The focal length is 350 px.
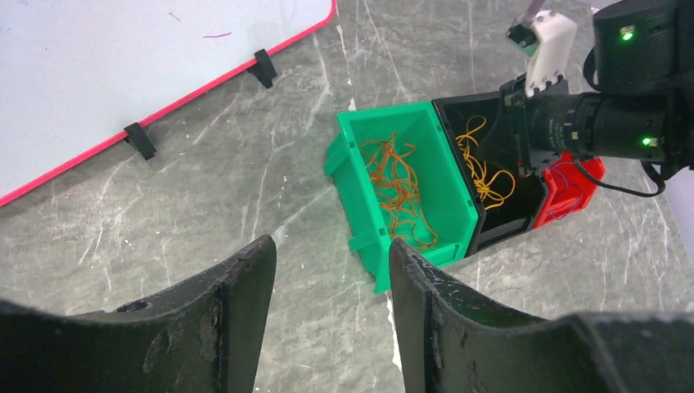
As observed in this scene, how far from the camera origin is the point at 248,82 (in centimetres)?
41.2

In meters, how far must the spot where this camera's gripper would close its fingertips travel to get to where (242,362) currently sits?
0.061

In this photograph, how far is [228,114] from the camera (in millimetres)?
392

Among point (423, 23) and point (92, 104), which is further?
point (423, 23)

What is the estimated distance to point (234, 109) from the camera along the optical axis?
39.6 cm

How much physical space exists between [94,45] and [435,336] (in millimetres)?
353

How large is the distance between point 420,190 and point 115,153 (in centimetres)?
33.1

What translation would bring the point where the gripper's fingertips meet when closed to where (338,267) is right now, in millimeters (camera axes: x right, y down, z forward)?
(-2, 57, 236)

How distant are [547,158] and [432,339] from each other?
36.4 cm

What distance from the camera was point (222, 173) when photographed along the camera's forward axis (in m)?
0.371

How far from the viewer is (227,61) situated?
0.363m

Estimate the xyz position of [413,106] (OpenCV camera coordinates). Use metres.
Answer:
(0.074, -0.101, 0.385)

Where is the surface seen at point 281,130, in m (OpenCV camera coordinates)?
(-0.074, -0.079, 0.409)

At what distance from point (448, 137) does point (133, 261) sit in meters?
0.339

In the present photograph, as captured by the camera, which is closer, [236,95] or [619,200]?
[236,95]

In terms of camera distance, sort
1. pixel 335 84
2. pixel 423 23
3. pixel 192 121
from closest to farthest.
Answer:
1. pixel 192 121
2. pixel 335 84
3. pixel 423 23

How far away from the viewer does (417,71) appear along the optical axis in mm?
513

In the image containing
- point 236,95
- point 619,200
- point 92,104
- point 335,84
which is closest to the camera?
point 92,104

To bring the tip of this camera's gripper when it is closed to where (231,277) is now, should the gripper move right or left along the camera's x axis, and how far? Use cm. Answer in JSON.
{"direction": "left", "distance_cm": 2.5}

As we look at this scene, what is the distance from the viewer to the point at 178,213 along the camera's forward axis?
345 millimetres

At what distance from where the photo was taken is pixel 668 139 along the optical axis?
265 millimetres

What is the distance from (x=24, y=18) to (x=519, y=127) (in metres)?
0.430

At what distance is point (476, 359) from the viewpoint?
5.3 cm

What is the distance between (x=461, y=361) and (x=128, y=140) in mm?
371

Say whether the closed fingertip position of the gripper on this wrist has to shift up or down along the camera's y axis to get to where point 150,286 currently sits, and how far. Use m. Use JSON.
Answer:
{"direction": "down", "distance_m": 0.063}

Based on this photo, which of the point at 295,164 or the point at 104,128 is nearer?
the point at 104,128

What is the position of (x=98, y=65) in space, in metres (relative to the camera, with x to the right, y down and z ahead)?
(-0.211, -0.114, 0.297)
